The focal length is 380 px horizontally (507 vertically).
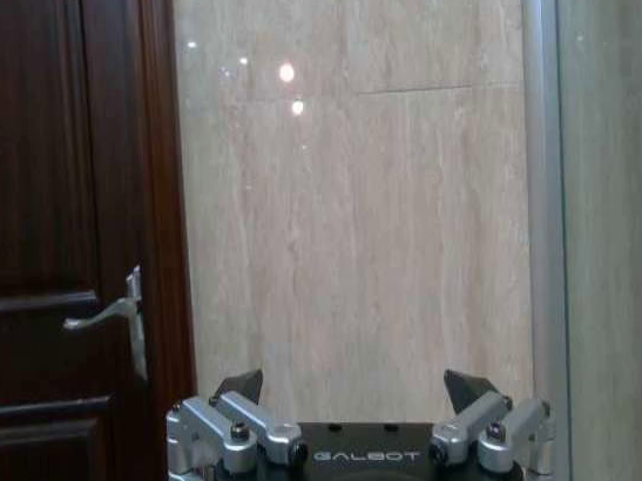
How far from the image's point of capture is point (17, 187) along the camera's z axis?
65.9 centimetres

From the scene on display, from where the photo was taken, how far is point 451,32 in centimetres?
54.9

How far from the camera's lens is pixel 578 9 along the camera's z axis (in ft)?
1.664

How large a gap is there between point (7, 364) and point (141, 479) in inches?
10.76

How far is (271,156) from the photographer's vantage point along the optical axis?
556 millimetres

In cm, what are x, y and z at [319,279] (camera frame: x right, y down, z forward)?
(0.0, 4.4, 55.9)

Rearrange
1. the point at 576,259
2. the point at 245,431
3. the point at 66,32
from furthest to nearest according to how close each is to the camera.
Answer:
1. the point at 66,32
2. the point at 576,259
3. the point at 245,431

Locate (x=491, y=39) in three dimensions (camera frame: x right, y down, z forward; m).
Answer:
(0.250, -0.221, 0.548)

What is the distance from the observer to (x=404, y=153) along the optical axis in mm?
554

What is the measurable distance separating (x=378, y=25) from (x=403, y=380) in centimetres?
39.4

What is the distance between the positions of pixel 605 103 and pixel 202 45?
1.876 feet

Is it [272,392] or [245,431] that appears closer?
[245,431]

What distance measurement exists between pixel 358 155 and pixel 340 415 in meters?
0.292

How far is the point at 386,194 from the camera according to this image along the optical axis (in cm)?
55.5

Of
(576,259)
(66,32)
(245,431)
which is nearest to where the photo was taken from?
(245,431)

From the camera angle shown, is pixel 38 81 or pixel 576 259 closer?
pixel 576 259

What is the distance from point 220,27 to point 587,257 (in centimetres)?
57.7

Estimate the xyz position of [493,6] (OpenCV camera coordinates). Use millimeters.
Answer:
(252, -256, 546)

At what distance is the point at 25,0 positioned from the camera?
653 millimetres

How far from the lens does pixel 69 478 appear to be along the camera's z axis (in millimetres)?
669

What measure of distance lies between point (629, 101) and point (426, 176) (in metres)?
0.293

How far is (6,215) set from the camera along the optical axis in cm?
66.0

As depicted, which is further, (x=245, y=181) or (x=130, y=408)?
(x=130, y=408)
